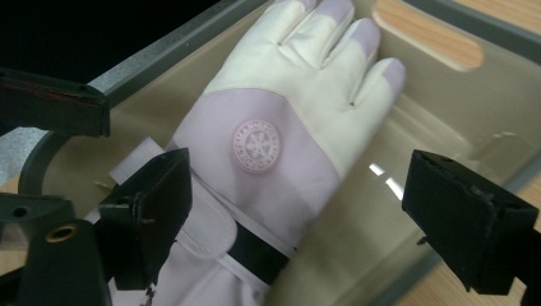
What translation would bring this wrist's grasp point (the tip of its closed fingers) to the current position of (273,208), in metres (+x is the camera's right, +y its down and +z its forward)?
(-0.007, 0.023, 0.037)

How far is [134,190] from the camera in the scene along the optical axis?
6.8 cm

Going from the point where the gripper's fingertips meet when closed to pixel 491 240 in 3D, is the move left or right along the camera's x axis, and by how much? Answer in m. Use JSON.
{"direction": "right", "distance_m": 0.042}

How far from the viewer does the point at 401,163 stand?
211 mm

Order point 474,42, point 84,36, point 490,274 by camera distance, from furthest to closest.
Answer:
point 84,36 > point 474,42 > point 490,274

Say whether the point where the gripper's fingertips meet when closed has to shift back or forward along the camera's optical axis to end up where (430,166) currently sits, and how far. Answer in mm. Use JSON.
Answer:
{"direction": "back", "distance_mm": 31}

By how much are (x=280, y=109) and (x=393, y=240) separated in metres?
0.12

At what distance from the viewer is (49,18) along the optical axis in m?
0.93

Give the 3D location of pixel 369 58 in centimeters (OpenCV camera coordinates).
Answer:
(6.7, -6.4, 18.7)

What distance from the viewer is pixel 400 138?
22.0 centimetres

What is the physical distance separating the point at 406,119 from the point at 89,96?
0.712 ft

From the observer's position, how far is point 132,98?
0.20 metres

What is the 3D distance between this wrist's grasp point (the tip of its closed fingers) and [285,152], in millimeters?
47

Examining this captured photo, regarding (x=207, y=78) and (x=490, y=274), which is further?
(x=207, y=78)

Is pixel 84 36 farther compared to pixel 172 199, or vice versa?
pixel 84 36

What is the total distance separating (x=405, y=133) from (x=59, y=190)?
25.9 centimetres

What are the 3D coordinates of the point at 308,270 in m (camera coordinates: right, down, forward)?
(0.026, 0.082, 0.191)

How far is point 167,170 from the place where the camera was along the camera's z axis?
8.0cm

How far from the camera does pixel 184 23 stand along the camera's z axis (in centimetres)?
127.3

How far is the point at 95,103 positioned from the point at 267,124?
82mm

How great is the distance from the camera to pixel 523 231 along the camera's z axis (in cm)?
6.1

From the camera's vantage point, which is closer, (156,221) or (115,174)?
(156,221)

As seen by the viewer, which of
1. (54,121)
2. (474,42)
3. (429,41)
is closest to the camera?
(54,121)

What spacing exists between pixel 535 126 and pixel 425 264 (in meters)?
0.10

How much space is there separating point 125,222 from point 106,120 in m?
0.09

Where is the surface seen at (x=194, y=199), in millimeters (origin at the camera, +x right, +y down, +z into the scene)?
(-38, 23, 138)

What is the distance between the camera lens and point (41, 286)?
0.05 meters
